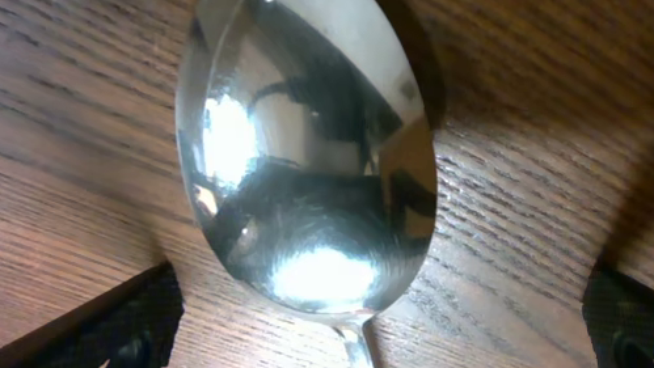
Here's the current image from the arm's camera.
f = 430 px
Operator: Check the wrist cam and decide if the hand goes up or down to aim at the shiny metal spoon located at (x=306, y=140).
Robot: up
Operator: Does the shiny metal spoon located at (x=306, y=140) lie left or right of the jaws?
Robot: left
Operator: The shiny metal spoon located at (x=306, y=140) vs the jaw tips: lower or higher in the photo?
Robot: higher
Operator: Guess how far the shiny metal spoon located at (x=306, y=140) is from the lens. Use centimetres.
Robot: 6.6
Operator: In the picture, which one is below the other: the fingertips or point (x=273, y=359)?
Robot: point (x=273, y=359)
